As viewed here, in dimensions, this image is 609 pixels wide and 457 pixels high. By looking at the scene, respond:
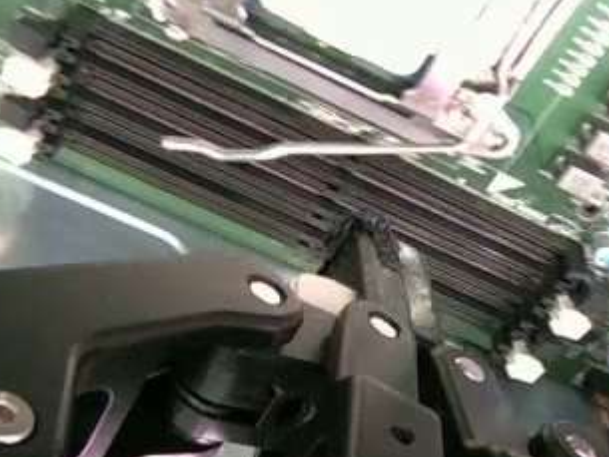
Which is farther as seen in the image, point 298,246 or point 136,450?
point 298,246

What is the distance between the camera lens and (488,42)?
0.585ft

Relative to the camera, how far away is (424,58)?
0.182 metres

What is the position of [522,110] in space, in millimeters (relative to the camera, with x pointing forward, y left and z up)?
(193, -52, 28)

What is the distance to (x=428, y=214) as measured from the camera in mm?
211

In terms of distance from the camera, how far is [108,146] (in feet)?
0.697

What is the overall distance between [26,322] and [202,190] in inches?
5.31

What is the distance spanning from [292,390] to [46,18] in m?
0.127

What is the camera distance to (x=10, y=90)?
19.2cm

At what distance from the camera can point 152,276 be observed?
10.4 centimetres

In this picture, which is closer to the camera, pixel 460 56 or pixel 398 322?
pixel 398 322

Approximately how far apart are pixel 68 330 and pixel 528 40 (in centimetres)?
12.9

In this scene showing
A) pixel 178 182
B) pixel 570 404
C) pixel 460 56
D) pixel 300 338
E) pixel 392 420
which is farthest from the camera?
pixel 570 404

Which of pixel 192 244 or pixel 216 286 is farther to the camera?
pixel 192 244

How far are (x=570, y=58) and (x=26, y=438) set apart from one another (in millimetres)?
153

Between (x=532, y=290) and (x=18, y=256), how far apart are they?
136mm

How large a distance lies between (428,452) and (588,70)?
124 mm

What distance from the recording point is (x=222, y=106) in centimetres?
20.2

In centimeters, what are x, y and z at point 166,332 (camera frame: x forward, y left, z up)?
(9.6, 1.7, -1.3)

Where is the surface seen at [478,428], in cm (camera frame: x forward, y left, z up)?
(10.9, -2.4, -2.8)

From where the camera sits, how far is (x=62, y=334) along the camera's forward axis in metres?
0.085

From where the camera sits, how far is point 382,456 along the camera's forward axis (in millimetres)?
85

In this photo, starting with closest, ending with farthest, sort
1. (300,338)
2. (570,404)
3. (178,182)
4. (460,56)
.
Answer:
(300,338) → (460,56) → (178,182) → (570,404)
